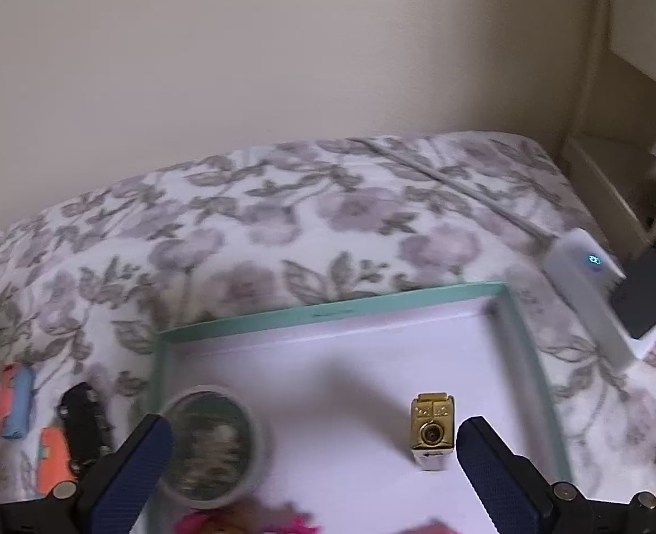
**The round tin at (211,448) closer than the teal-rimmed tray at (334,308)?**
yes

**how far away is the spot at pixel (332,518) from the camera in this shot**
about 14.8 cm

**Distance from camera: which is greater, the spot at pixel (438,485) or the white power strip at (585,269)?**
the white power strip at (585,269)

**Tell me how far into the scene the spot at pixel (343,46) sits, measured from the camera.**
about 32.3 cm

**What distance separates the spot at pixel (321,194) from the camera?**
about 31.5 cm

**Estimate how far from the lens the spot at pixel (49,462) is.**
about 15.2 cm

